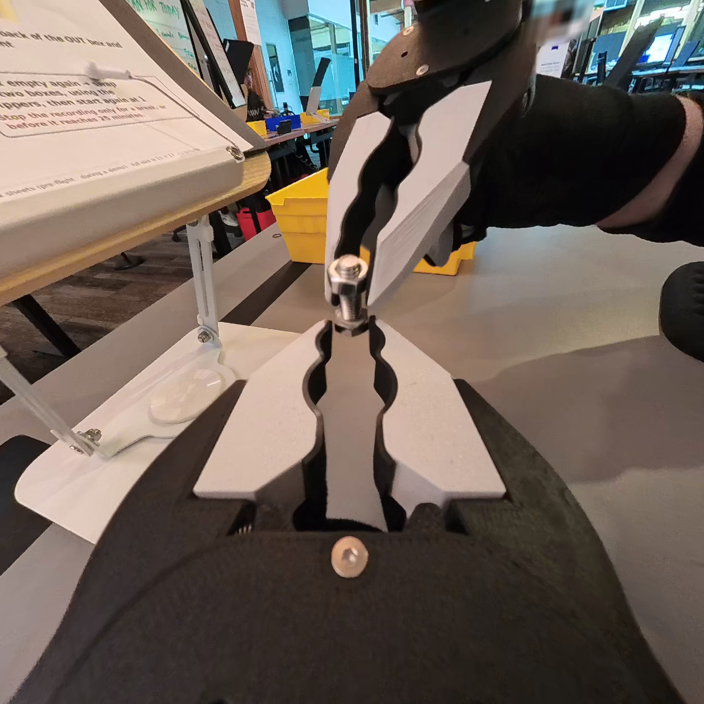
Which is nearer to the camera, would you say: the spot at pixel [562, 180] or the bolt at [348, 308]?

The bolt at [348, 308].

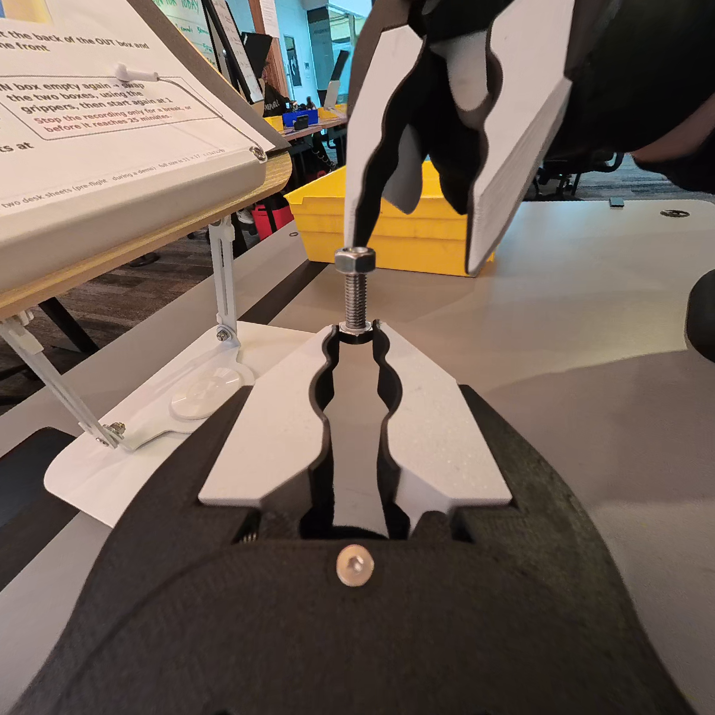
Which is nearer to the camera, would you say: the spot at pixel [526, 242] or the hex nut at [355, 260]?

The hex nut at [355, 260].

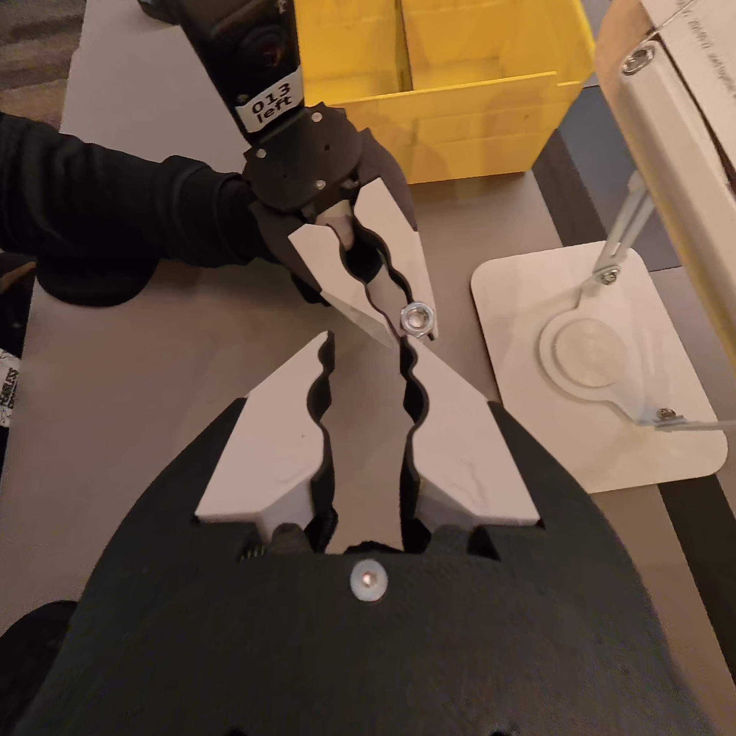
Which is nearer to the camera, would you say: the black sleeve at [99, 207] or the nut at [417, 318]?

The nut.

